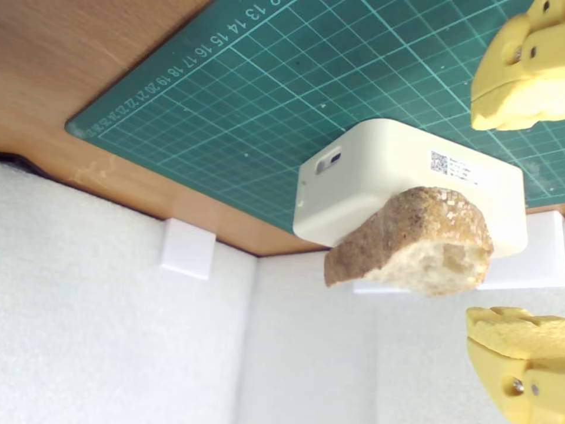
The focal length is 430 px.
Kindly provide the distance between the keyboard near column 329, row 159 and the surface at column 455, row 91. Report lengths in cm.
no keyboard in this image
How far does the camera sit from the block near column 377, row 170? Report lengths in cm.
about 28.6 centimetres
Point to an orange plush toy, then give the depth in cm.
not in view
